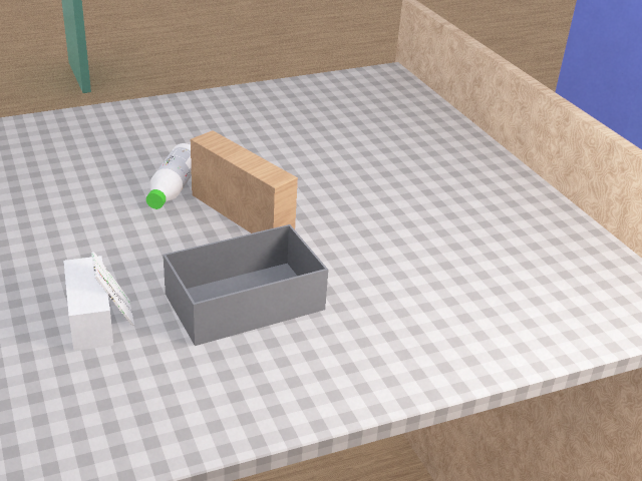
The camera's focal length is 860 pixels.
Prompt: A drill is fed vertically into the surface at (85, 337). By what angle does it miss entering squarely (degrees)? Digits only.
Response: 90

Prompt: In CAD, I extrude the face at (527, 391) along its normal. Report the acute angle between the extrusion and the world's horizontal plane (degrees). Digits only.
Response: 0

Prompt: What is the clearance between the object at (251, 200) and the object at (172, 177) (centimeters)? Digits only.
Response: 1.1

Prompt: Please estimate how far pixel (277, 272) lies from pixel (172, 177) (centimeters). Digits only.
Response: 26.2

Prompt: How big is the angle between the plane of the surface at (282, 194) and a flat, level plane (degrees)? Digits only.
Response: 90

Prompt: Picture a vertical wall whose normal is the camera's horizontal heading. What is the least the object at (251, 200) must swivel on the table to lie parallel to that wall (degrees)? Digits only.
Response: 44

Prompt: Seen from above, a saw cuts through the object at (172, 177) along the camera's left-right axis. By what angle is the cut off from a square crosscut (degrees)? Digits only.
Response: 9

